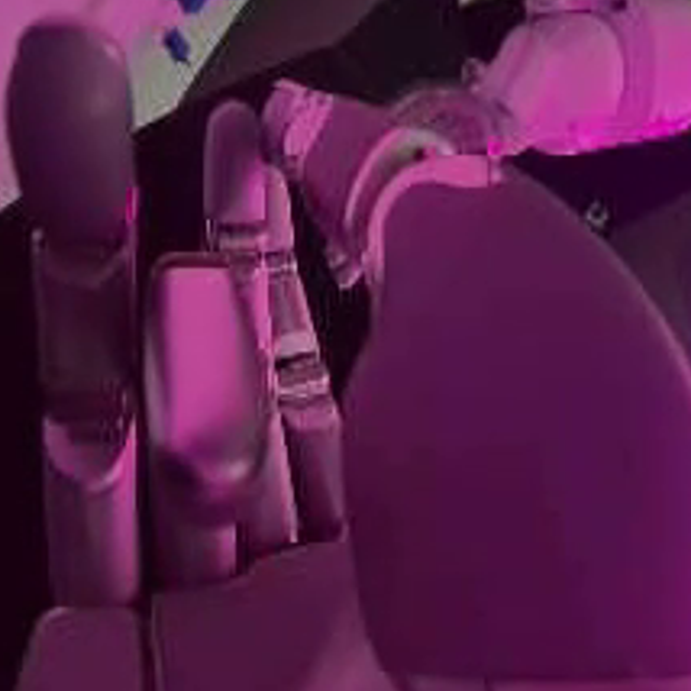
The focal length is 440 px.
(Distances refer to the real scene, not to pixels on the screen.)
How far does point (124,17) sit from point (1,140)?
roughly 10.1 centimetres
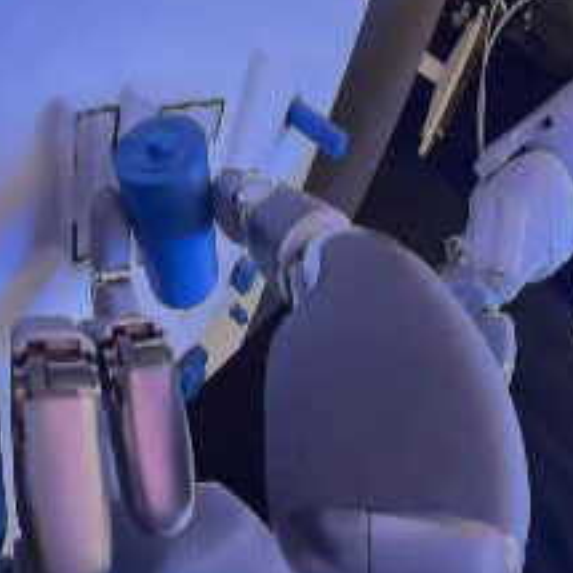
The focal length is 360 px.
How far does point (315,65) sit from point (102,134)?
roughly 19.4 centimetres
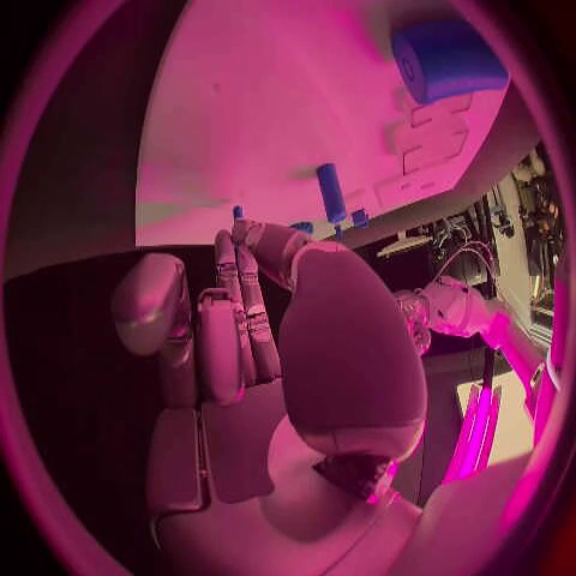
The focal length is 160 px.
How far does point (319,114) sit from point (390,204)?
roughly 24.1 centimetres
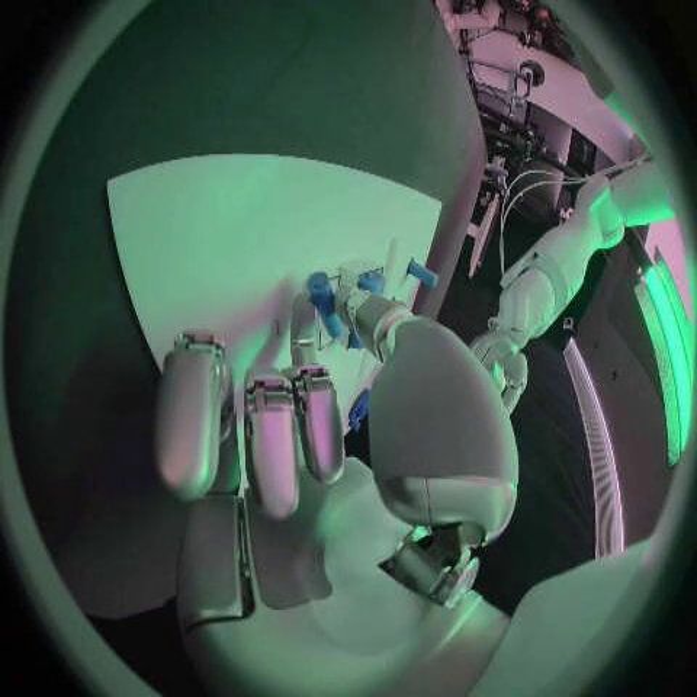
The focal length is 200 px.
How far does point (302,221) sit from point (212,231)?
roughly 5.8 centimetres
